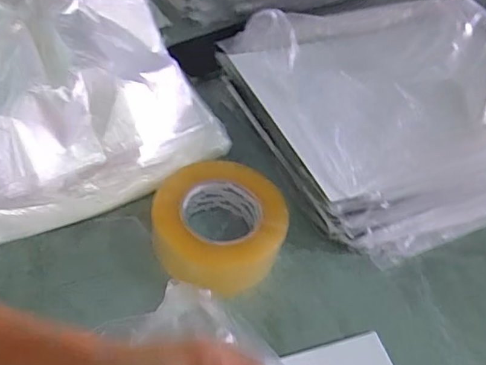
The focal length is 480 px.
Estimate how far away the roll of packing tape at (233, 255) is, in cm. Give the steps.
Endpoints: (150, 221), (289, 221)
Real span ≈ 14.0 cm
Span in pixels = 289 − 150 = 139 px
Distance = focal length × real span / span in pixels = 480 × 14.0 / 139 = 48.3 cm
